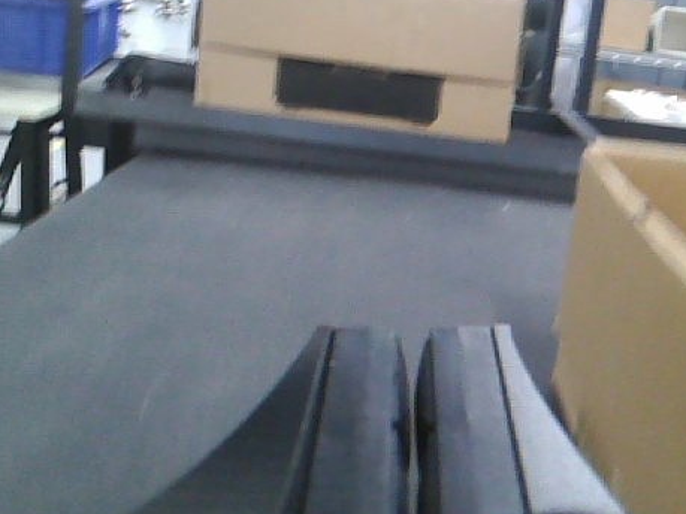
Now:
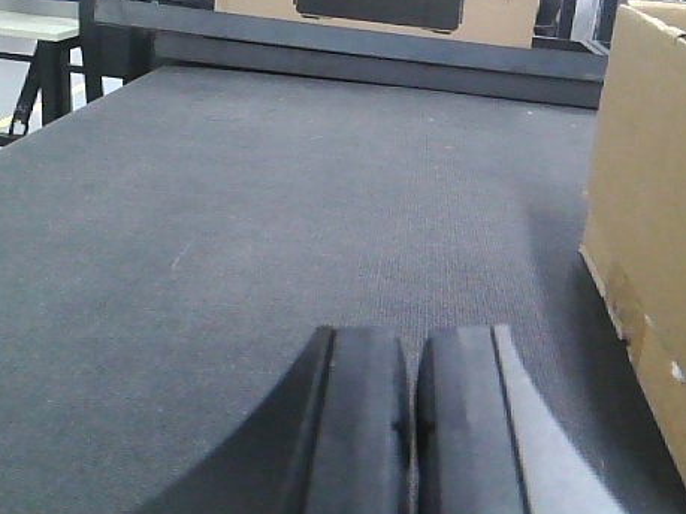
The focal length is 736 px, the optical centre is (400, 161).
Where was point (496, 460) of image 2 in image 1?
on the gripper
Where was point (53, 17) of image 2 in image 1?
[34, 91]
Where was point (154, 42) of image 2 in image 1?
[135, 129]
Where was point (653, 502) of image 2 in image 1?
out of view
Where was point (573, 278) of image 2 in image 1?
hidden
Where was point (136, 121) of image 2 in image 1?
[113, 226]
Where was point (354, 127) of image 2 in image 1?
[332, 229]
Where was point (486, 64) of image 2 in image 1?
[463, 157]
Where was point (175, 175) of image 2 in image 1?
[150, 294]
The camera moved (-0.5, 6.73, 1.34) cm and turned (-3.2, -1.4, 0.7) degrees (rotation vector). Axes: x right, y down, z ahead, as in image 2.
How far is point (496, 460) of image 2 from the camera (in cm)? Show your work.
Match in image 1: it moves with the camera, so can't triangulate
Estimated depth ≈ 7.4 cm
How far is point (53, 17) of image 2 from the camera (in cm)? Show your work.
Match in image 1: (34, 91)
Lens distortion: small
With the camera's turn undone = (34, 91) rotated by (3.2, 1.4, -0.7) degrees = (53, 55)
Parallax in y = 55 − 17 = 38 px
Pixels from centre = 55 − 161 = -106 px
Depth = (focal length × move down − pixels from centre × move ahead) ÷ parallax = (736 × 6.73 − (-106) × 1.34) ÷ 38 = (4953.28 − (-142.04)) ÷ 38 = 5095.32 ÷ 38 = 134.1 cm
